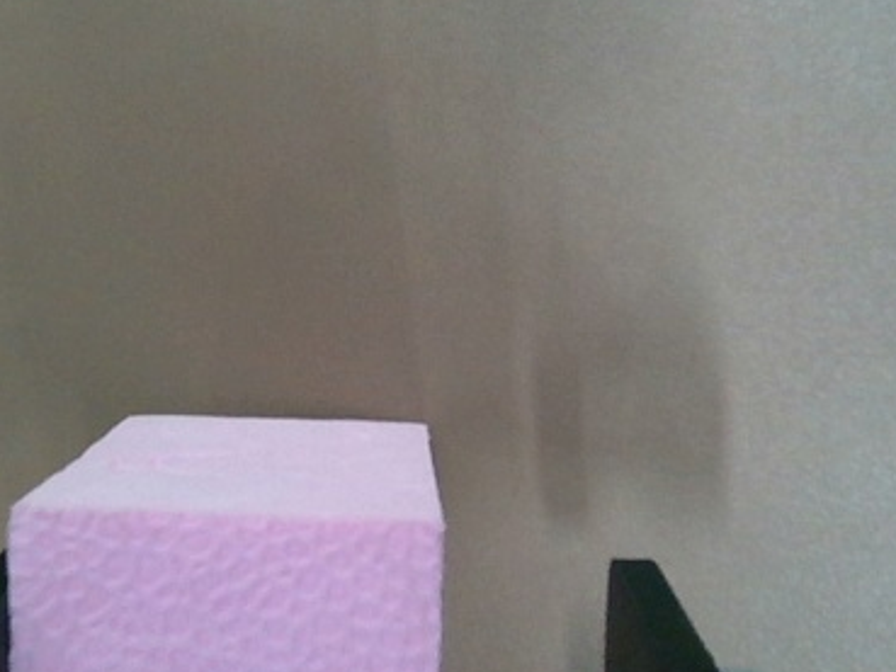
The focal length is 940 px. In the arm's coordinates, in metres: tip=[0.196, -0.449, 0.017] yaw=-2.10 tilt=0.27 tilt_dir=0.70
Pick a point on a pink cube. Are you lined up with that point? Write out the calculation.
Pink cube: pixel (224, 631)
Where the gripper would land: (332, 606)
Offset right in the picture ≈ -0.001 m
Offset up in the picture ≈ 0.011 m (measured in the arm's xy plane; from this camera angle, the point appears below the landing spot)
Picture right, in the arm's axes = (cos(yaw), sin(yaw)) = (cos(-2.10), sin(-2.10)) = (-0.505, -0.863)
Picture up, in the arm's axes = (-sin(yaw), cos(yaw)) = (0.863, -0.505)
Move = offset right × picture right + offset up × picture up = -0.001 × (-0.505, -0.863) + 0.011 × (0.863, -0.505) = (0.010, -0.005) m
Goal = tip + move = (0.196, -0.449) + (0.010, -0.005) = (0.206, -0.454) m
Length of the move = √(0.010² + (-0.005)²) = 0.011 m
Lined up (within 0.02 m)? 0.011 < 0.02, so yes
